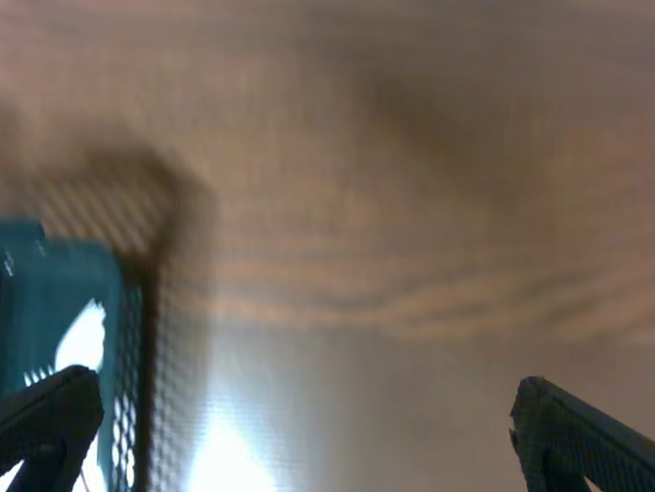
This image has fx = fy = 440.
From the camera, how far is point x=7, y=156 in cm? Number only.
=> 29.5
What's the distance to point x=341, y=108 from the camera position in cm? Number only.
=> 31.0
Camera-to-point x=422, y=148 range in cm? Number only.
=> 31.1
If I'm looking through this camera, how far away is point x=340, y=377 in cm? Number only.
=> 29.9
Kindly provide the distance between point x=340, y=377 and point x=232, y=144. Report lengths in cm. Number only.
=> 17.6
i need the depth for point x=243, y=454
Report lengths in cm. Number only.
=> 29.2
